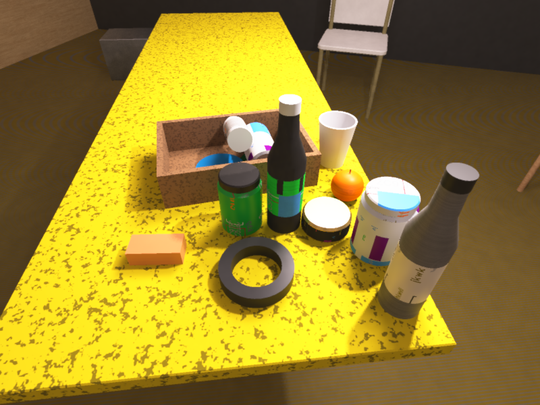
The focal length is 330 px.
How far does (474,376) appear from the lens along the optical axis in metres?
1.079

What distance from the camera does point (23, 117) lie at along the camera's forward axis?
2329 millimetres

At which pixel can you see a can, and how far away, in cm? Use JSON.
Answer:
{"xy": [326, 219], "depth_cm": 55.2}

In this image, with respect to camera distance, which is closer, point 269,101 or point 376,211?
point 376,211

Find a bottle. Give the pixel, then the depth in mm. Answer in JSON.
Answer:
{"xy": [237, 134], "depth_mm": 622}

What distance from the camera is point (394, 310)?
45.3 centimetres

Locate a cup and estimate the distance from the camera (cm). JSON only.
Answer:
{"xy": [335, 138], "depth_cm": 65.8}

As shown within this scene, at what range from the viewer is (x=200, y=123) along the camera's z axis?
727 mm

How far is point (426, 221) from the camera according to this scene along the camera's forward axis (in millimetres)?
363

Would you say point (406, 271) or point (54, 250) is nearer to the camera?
point (406, 271)

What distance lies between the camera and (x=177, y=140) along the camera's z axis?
740 millimetres

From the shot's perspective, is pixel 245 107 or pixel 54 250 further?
pixel 245 107

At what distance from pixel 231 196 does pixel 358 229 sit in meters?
0.199

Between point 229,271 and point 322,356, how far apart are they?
17.0 cm

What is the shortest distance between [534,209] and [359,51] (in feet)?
4.360

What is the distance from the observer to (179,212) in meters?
0.611

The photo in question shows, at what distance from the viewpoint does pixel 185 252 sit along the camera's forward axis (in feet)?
1.775

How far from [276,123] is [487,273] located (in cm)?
118.2

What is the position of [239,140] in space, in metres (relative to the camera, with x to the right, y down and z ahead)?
(-0.058, -0.117, 0.628)

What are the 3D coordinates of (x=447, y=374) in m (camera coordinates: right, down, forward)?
(0.580, 0.561, 1.084)
